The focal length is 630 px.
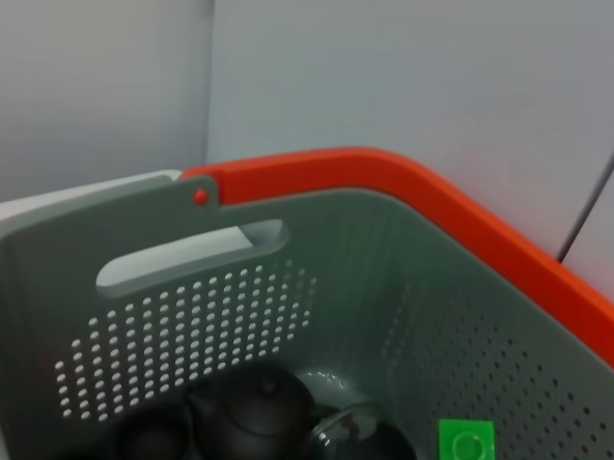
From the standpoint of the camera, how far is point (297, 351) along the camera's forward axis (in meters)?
0.459

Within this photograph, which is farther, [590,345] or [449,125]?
[449,125]

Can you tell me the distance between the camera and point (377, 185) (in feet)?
1.238

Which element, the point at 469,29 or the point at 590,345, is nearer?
the point at 590,345

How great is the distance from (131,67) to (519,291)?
47.7 cm

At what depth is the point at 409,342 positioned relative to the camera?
0.416 metres

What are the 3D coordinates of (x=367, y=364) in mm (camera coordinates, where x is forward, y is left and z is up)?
(462, -45, -99)

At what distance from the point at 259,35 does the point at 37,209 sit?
31.9 centimetres

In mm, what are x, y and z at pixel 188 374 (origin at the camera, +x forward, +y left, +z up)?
(413, 78, -95)

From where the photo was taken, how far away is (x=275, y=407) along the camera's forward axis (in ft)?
1.261

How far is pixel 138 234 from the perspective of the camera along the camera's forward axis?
0.326m

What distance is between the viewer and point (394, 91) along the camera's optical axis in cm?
43.1

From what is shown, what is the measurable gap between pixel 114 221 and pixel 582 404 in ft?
0.832

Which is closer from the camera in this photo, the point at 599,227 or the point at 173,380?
the point at 599,227

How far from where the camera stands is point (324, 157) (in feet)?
1.190

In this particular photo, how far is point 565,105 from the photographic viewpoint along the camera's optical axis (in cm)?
32.2

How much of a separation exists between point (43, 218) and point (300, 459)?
0.203 meters

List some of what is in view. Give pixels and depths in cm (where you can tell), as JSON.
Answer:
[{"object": "dark teapot", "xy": [253, 414], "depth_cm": 38.1}, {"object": "green block", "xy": [466, 452]}]
